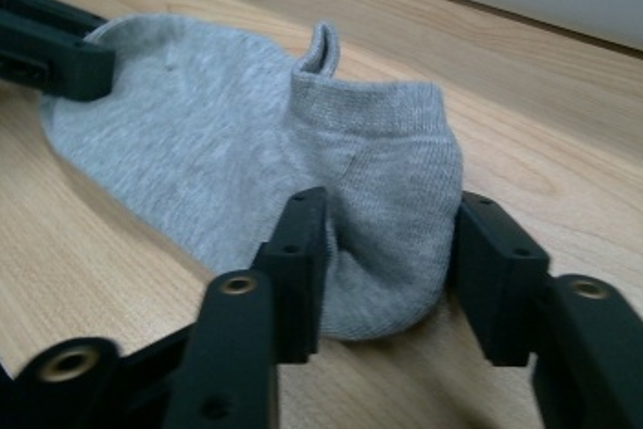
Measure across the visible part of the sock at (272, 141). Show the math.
Actual span ≈ 7.4 cm
Endpoints: (203, 263), (334, 35)
Apparent span = sqrt((334 - 203)^2 + (263 - 35)^2) = 263 px
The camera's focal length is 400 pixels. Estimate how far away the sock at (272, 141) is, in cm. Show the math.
Depth = focal length * actual span / apparent span = 400 * 7.4 / 263 = 11.3 cm
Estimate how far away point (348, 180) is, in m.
0.093
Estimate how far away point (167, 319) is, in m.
0.112
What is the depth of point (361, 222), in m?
0.089
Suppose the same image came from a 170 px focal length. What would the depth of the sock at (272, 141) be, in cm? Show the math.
Depth = focal length * actual span / apparent span = 170 * 7.4 / 263 = 4.8 cm
